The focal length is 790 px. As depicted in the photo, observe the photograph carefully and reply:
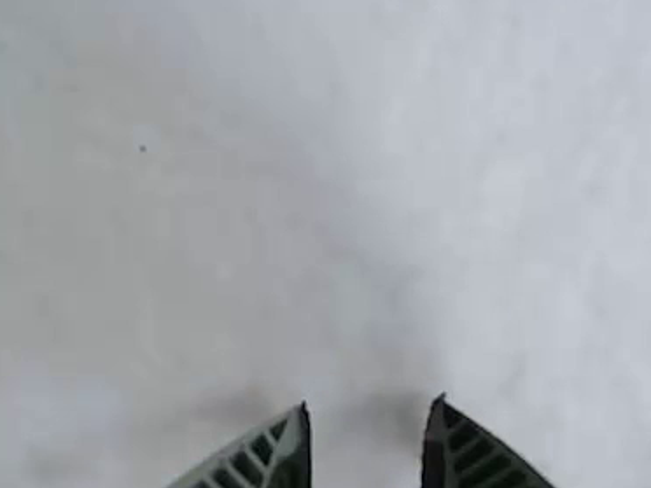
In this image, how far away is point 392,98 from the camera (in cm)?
12.4

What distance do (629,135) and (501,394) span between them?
0.149 ft

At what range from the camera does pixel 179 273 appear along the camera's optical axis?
0.127 metres

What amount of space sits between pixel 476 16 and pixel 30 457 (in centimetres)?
10.0

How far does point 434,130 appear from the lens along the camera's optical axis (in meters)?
0.124

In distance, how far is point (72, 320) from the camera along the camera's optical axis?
0.420 feet

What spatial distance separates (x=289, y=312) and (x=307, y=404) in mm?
16

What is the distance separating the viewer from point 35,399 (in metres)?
0.129

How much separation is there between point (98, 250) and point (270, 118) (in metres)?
0.034

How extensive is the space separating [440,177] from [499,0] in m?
0.028

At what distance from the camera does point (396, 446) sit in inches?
5.03

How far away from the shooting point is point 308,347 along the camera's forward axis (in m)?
0.127

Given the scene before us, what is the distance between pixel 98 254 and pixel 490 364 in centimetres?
6.5

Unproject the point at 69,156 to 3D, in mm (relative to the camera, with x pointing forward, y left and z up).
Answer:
(126, 40, 13)

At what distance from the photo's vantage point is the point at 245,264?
0.415ft

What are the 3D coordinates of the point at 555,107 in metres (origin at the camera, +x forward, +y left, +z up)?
(0.123, -0.036, 0.021)

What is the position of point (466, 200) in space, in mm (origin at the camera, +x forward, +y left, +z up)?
(125, -22, 7)

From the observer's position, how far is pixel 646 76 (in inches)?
4.82
